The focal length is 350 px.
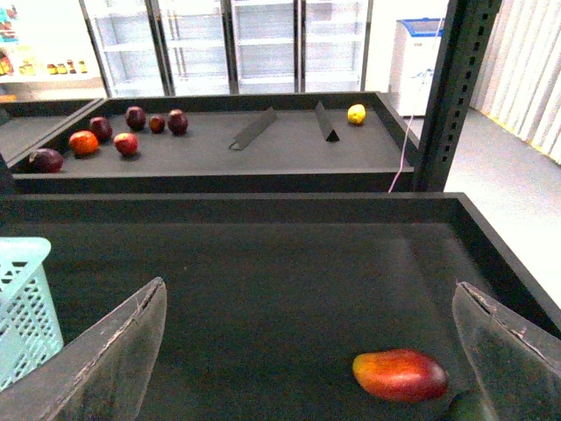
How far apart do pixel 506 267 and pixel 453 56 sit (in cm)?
41.6

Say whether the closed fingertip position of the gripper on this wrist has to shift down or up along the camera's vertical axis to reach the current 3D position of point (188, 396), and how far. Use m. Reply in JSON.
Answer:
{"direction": "down", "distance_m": 0.231}

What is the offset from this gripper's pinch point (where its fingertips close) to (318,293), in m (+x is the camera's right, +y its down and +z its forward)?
(0.063, 0.124, 0.549)

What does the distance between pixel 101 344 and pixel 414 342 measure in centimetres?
56.6

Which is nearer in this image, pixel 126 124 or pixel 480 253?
pixel 480 253

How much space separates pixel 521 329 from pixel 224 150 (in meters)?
1.184

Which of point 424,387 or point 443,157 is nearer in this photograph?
point 424,387

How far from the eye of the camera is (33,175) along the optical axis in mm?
935

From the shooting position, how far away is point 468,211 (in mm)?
741

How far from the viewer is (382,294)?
64.7 cm

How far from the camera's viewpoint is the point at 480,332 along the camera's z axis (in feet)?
0.287

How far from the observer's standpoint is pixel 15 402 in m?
0.058

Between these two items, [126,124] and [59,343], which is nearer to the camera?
[59,343]

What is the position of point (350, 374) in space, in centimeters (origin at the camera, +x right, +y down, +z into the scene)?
(10.1, 23.1, 50.4)

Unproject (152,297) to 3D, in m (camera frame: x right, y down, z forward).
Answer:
(-0.032, 0.021, 0.088)

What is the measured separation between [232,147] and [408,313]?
0.830 m

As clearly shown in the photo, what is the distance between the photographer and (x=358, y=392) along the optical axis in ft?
1.574

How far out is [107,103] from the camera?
1525 millimetres

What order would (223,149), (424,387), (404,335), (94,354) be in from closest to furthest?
(94,354)
(424,387)
(404,335)
(223,149)

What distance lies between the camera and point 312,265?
71.6 centimetres

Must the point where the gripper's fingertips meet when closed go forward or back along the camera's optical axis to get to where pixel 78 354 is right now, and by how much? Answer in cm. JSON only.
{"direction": "back", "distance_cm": 3.1}

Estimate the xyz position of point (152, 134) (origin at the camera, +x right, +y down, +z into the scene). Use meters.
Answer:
(-0.497, -0.312, 1.358)

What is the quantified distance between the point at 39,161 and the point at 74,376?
1.202 meters

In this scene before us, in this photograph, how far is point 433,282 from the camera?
67.1 cm

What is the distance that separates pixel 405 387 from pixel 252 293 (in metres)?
0.303

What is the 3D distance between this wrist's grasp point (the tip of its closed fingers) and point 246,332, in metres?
0.507

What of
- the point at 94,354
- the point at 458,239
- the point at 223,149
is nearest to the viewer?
the point at 94,354
